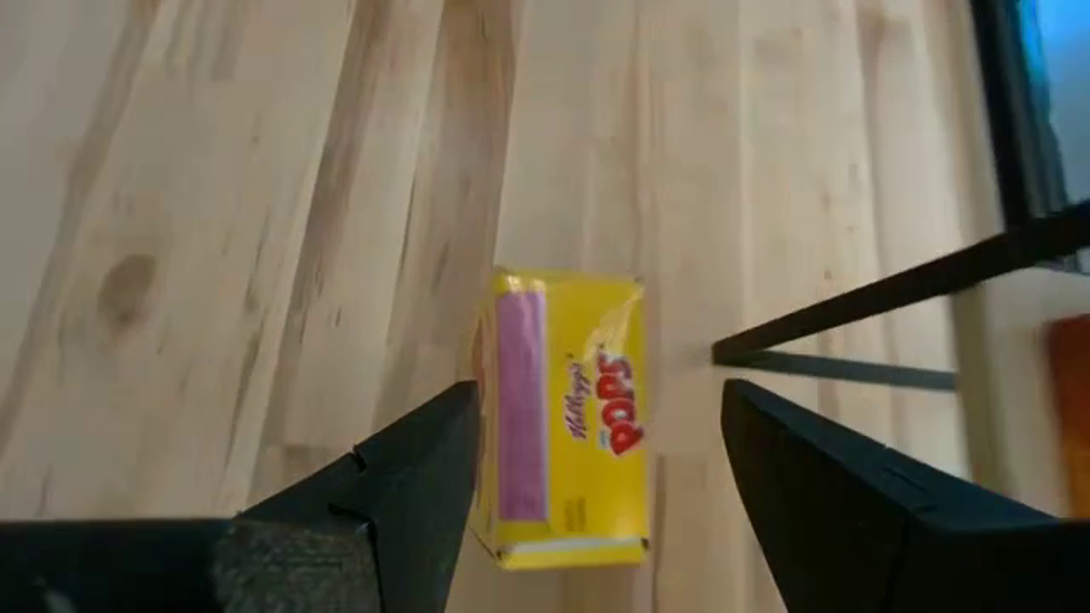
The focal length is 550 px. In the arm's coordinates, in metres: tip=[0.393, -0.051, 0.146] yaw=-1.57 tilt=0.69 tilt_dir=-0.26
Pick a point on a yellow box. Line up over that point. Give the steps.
Yellow box: at (557, 513)
Going straight down, the gripper lands at: (577, 415)
Error right in the image ≈ -0.004 m
Error up in the image ≈ -0.022 m
Image right, in the arm's axes = (cos(yaw), sin(yaw)) = (cos(-1.57), sin(-1.57)) = (0.001, -1.000)
Image up, in the arm's axes = (-sin(yaw), cos(yaw)) = (1.000, 0.001)
Move = error right × image right + error up × image up = -0.004 × (0.001, -1.000) + (-0.022) × (1.000, 0.001) = (-0.022, 0.004) m
New position = tip + move = (0.393, -0.051) + (-0.022, 0.004) = (0.371, -0.047) m
Distance to move = √((-0.022)² + 0.004²) = 0.022 m
Lined up to begin with (within 0.02 m)? 0.022 ≥ 0.02, so no
